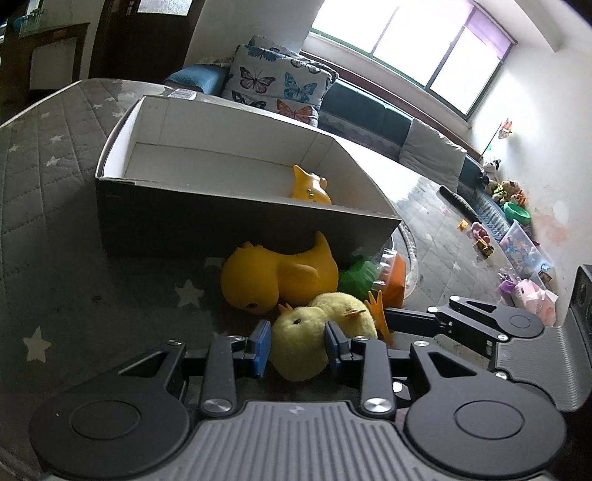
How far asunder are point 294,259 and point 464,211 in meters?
0.692

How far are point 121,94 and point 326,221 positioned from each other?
518 mm

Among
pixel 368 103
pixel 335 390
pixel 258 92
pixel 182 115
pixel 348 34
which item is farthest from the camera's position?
pixel 348 34

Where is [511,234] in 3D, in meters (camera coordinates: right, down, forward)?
(1.645, -0.193, 1.641)

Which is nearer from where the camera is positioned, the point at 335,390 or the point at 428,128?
the point at 335,390

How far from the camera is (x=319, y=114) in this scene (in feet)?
5.688

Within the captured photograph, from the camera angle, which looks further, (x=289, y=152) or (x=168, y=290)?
(x=289, y=152)

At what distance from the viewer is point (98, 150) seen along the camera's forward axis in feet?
0.870

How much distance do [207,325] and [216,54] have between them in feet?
6.697

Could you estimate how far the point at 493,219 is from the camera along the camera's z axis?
1.874 metres

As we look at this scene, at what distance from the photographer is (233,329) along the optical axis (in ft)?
0.645

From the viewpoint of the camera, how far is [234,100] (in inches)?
53.91

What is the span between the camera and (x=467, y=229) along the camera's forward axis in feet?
1.947

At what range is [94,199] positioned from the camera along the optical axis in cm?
21.7

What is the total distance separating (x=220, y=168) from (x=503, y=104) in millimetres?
3180

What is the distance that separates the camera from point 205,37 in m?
1.380

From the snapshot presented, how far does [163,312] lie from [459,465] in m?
0.194

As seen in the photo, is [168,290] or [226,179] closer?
[168,290]

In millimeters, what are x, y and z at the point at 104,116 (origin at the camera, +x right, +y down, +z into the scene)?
(-320, -236, 323)

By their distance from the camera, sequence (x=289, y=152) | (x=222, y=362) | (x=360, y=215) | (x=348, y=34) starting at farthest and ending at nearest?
(x=348, y=34) > (x=289, y=152) > (x=360, y=215) > (x=222, y=362)

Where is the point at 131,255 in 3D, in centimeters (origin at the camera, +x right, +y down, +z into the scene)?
(-13.8, -0.3, 19.7)

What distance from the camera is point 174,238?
0.642 ft

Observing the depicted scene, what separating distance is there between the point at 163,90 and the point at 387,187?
539mm
